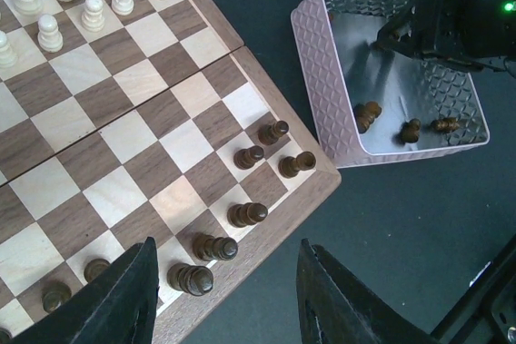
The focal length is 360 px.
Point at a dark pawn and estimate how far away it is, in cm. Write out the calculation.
Location: (193, 280)
Edge pixels: (188, 293), (192, 266)
Size in pixels = √((192 - 188)² + (293 - 266)²) = 27 px
Real size ≈ 1.4 cm
Depth = focal length × real size / size in pixels = 360 × 1.4 / 27 = 18.7 cm
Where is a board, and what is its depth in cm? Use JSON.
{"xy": [153, 172], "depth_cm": 24.6}
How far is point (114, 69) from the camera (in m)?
0.256
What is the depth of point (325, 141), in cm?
31.6
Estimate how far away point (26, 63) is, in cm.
23.6
